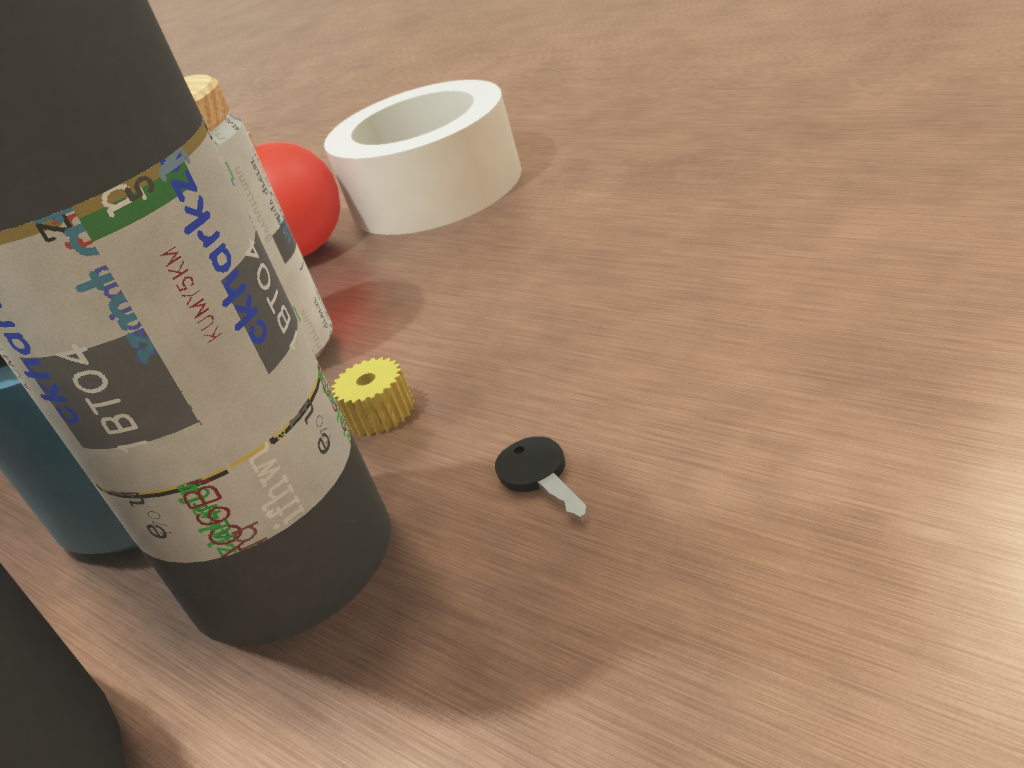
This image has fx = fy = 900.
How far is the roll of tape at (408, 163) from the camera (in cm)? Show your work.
Physical size ≈ 10.3 cm
Edge pixels: (341, 186), (510, 130)
Size in pixels = √((510 - 341)² + (186 - 130)²) = 178 px
Distance = focal length · physical size / size in pixels = 900 · 10.3 / 178 = 52.1 cm
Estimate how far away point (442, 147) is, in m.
0.489
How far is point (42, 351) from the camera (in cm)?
22.3
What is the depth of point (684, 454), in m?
0.309
